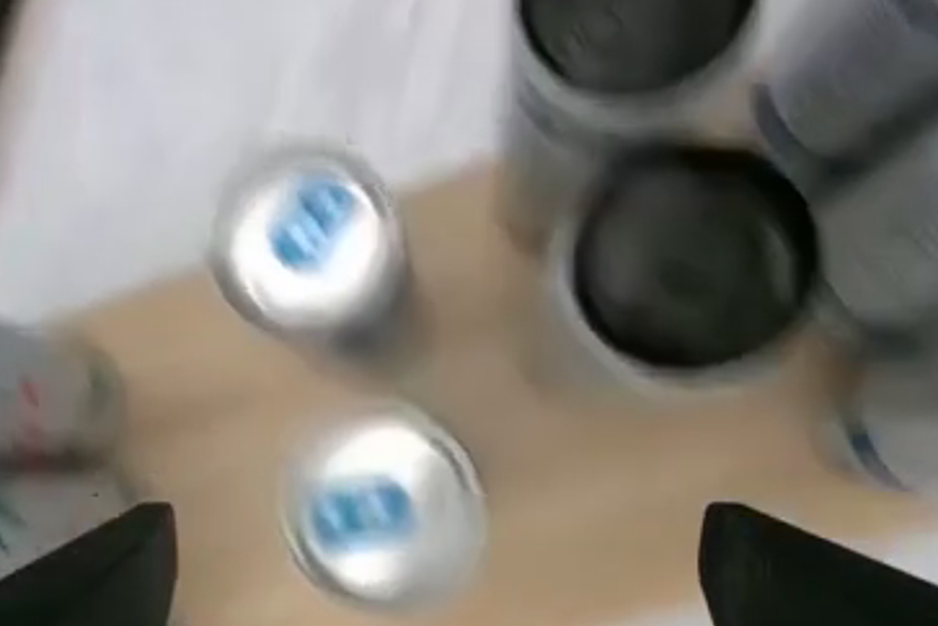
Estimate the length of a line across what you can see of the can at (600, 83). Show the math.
Real span ≈ 5.0 cm
Endpoints: (509, 76), (728, 94)
Apparent span = √((728 - 509)² + (94 - 76)²) = 220 px
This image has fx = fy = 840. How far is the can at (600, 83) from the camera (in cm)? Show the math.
Distance = focal length × real span / apparent span = 840 × 5.0 / 220 = 19.1 cm
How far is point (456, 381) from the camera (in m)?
0.341
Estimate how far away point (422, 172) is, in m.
0.397
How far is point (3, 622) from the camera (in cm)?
7.1
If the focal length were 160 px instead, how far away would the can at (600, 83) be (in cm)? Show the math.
Distance = focal length × real span / apparent span = 160 × 5.0 / 220 = 3.6 cm
